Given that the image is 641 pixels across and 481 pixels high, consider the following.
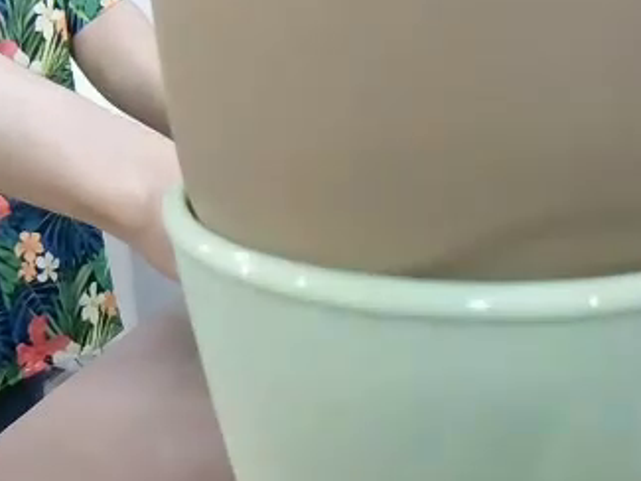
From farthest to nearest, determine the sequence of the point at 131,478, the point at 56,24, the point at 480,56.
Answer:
the point at 56,24
the point at 131,478
the point at 480,56

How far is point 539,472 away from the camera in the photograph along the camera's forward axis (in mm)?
63

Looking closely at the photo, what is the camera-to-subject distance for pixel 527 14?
1.95 inches

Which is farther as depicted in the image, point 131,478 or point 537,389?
point 131,478

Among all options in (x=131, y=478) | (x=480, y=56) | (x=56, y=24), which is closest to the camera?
(x=480, y=56)

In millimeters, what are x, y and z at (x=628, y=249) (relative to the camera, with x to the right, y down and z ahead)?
(26, 1, 57)

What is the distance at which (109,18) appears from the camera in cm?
61.8

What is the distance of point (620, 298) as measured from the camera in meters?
0.055

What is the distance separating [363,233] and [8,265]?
1.859 ft

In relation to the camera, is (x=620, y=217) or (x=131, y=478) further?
(x=131, y=478)

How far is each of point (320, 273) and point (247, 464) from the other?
0.032m

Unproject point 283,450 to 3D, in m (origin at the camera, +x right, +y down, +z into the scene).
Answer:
(-0.004, 0.022, 0.073)

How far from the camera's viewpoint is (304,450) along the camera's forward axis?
0.233 ft

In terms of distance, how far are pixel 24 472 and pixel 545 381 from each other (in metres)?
0.440

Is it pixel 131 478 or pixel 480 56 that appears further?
pixel 131 478

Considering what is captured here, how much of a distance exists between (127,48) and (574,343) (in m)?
0.618

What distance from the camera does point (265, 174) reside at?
62mm

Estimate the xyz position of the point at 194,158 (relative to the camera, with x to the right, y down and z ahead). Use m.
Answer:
(-0.012, -0.008, 0.069)

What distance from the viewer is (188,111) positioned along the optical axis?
0.218ft

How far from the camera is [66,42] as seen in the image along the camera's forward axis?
597mm

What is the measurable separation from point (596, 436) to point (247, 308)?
35 millimetres

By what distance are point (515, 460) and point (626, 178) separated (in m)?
0.028

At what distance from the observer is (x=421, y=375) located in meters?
0.060
